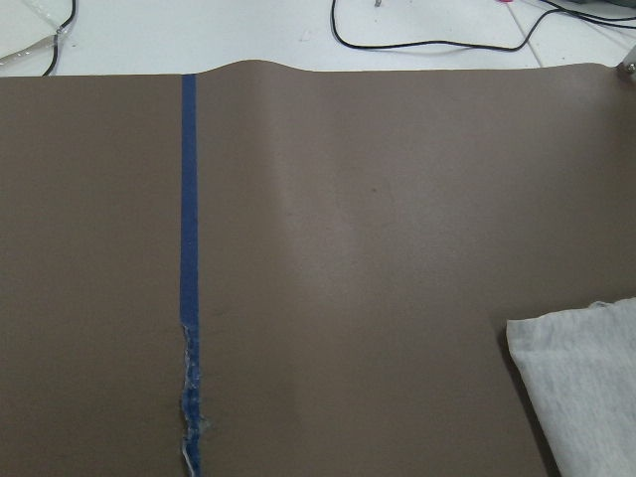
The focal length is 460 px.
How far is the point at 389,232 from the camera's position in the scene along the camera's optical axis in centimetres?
29.3

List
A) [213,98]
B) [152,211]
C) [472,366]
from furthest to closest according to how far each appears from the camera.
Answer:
[213,98] > [152,211] > [472,366]

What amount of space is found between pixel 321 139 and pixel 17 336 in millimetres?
218

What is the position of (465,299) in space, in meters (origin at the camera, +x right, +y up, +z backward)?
(0.087, -0.035, -0.274)

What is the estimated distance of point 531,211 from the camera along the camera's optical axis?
1.028ft

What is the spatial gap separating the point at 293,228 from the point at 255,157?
6.1 cm

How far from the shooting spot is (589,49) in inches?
23.36

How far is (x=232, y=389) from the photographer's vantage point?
0.234m

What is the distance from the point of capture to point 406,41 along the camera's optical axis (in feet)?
1.852

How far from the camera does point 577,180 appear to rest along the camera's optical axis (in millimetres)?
332

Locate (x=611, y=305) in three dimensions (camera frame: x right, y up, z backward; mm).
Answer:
(179, -39, -281)

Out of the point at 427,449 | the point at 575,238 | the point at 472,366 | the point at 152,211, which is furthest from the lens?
the point at 575,238

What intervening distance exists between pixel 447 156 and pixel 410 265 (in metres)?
0.098

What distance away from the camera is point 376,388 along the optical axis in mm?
242

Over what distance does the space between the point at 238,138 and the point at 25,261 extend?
0.493 ft

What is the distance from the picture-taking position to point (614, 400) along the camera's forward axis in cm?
25.1

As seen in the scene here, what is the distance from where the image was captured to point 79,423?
0.220 m

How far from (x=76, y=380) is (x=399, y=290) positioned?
0.178m

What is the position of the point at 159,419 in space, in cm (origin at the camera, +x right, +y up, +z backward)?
(-7.7, -8.7, -22.4)

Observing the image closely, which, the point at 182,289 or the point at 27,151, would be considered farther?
the point at 27,151

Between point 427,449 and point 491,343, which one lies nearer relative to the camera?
point 427,449

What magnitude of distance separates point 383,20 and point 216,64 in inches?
8.74

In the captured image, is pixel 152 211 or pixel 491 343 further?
pixel 152 211
